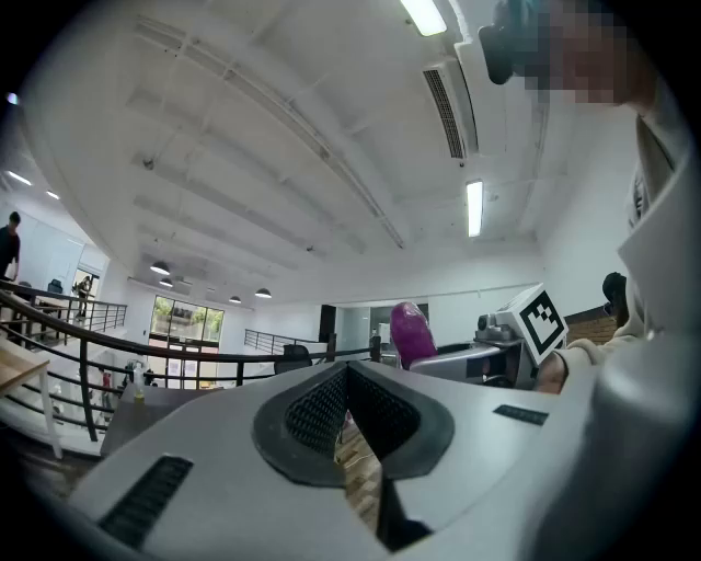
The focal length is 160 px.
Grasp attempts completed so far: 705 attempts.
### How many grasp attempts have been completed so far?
705 attempts.

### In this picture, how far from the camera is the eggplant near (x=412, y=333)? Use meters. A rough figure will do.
0.2 m, roughly.

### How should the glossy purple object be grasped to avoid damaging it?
Gently, around its middle.

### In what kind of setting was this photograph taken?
A bright, white-walled indoor space with railings.

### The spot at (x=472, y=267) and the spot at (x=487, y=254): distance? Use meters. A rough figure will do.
Roughly 0.5 m.

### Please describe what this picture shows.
A fisheye view over a grey gripper with dark textured jaws shows a purple object, a cube bearing a black-and-white marker, and a few people in a bright indoor space with railings.

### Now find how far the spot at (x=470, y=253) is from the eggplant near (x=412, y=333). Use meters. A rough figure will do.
About 4.0 m.

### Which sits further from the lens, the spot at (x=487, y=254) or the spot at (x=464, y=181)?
The more distant is the spot at (x=487, y=254).

